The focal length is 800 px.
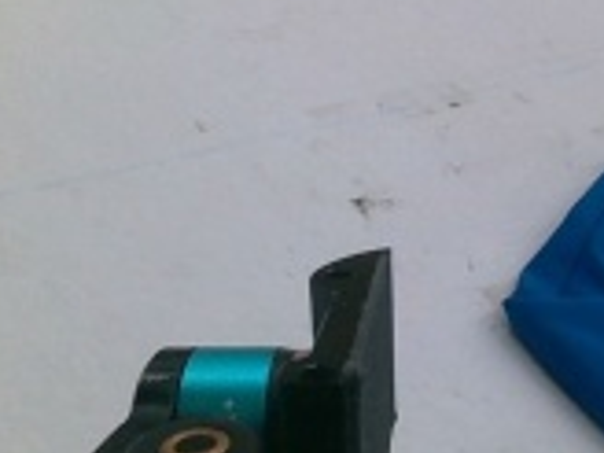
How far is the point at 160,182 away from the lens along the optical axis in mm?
243

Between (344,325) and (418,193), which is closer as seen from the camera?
(344,325)

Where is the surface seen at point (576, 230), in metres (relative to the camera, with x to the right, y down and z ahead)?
(0.083, 0.001, 0.234)

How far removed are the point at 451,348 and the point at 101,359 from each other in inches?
3.36

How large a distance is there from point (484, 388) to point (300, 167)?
0.096 meters

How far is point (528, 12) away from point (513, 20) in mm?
16

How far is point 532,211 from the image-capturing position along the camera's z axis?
256mm

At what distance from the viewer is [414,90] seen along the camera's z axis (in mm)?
304

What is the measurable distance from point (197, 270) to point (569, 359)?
0.326ft

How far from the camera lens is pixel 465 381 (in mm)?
198

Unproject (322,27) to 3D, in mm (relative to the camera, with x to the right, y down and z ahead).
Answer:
(10, -78, 329)

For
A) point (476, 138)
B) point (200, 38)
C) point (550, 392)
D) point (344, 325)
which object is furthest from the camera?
point (200, 38)

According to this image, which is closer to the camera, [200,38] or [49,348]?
[49,348]

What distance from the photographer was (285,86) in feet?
0.959

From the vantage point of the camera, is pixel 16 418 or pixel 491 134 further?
pixel 491 134

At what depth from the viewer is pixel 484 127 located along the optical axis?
0.292 m

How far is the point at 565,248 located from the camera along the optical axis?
0.229m

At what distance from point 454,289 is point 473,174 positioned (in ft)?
0.192

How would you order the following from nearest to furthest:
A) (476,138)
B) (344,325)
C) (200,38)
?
(344,325) < (476,138) < (200,38)

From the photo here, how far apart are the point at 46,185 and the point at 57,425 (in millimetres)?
81

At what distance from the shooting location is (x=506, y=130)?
29.2cm

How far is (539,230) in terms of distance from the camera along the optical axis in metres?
0.249

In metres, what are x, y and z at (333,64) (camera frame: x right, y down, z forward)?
(0.013, -0.060, 0.309)
